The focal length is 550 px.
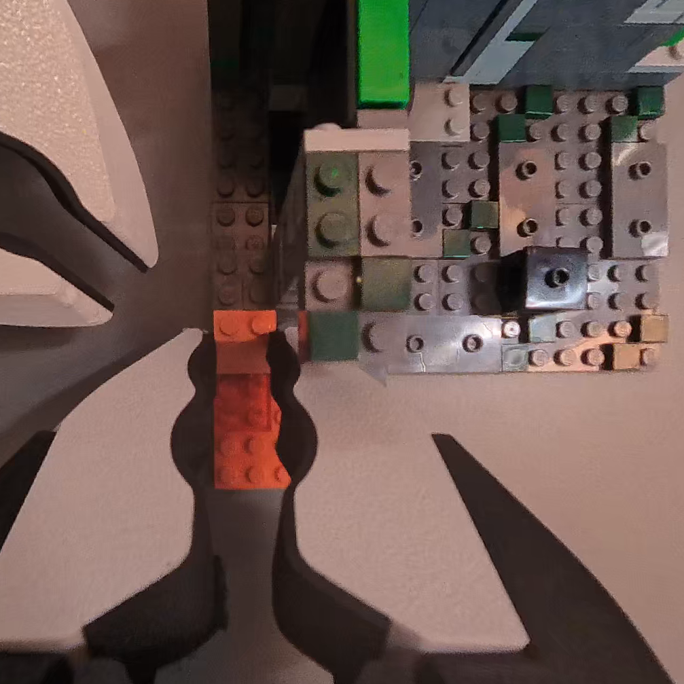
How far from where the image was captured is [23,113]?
88mm

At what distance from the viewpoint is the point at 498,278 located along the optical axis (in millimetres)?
169

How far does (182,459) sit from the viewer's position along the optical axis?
9.1cm

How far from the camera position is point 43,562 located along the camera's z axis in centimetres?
6.4

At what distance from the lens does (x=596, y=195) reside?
0.176 metres

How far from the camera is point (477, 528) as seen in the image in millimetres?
80

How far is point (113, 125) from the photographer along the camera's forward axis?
0.102 metres

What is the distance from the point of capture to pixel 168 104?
0.507ft

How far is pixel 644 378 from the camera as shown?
0.595 ft
